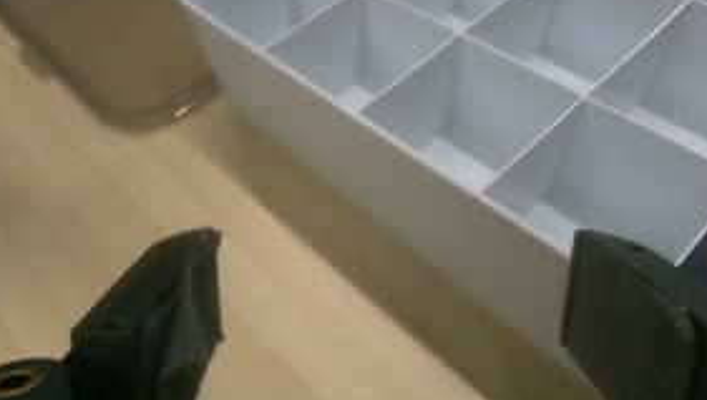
<question>Work out how much farther the spot at pixel (371, 21) lies from the camera than the spot at pixel (652, 162) does. Tell me briefly.</question>
<answer>The spot at pixel (371, 21) is farther by 7.4 cm.</answer>
<question>Straight-line distance, the spot at pixel (318, 345) to the spot at pixel (189, 162)? Tell me briefly.</question>
<answer>I get 12.7 cm.</answer>
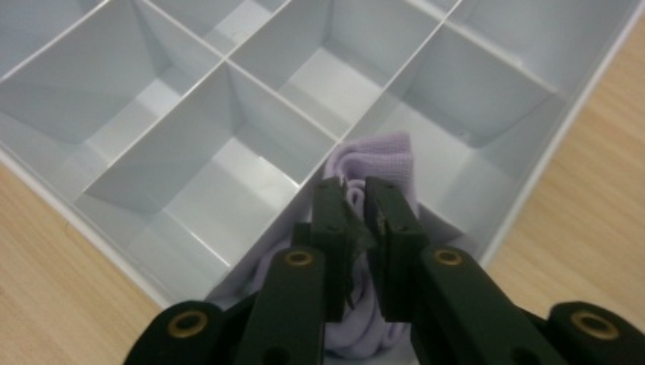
<question>Straight-line distance, the spot at pixel (639, 151) to the spot at pixel (25, 233)? Tell me briefly.</question>
<answer>I get 35.4 cm.</answer>
